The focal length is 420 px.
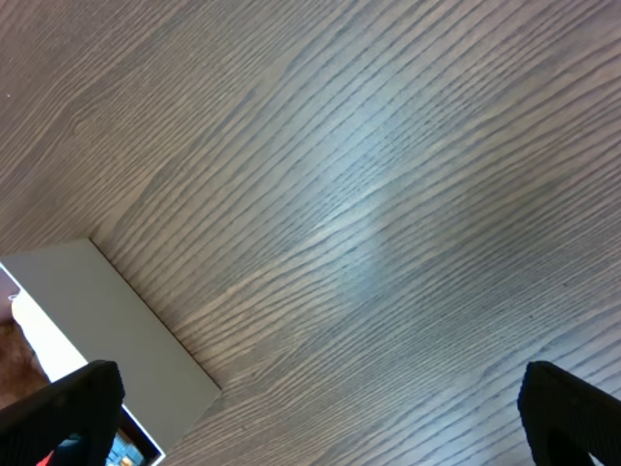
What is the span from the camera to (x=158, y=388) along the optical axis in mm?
329

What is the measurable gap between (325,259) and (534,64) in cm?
20.5

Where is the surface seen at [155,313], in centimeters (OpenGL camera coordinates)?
(-14.3, -7.5, -38.9)

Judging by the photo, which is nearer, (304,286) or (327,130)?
(327,130)

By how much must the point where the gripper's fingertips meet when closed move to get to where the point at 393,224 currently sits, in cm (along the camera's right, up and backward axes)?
(6.4, 4.1, -22.8)

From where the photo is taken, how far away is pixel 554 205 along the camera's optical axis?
0.293 m

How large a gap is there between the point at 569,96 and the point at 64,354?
42.8cm

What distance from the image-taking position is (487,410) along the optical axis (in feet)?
1.070

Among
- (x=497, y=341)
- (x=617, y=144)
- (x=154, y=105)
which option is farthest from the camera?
(x=154, y=105)

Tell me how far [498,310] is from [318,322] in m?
0.140

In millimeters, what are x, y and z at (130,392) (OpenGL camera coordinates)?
(-132, -117, -307)

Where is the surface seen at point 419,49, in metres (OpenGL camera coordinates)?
(0.079, 0.132, -0.300)

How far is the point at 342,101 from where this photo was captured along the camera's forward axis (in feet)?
1.047

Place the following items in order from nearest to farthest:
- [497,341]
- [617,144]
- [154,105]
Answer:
[617,144] < [497,341] < [154,105]

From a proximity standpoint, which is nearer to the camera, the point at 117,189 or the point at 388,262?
the point at 388,262

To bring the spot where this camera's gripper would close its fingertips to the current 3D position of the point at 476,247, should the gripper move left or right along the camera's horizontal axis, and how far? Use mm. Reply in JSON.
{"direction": "right", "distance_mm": 123}

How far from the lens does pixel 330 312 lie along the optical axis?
0.346m

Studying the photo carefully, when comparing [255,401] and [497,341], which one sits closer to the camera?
[497,341]

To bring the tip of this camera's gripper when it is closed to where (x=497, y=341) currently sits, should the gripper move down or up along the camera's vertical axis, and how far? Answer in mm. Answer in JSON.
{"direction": "down", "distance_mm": 48}

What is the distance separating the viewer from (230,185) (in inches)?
13.85

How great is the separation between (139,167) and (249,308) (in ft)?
0.518

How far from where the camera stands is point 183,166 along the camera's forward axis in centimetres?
36.0

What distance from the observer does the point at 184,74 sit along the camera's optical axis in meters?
0.348

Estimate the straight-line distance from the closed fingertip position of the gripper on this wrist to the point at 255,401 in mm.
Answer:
309

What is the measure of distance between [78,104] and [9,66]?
0.082m

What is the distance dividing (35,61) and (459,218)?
15.63 inches

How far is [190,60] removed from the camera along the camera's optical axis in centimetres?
34.5
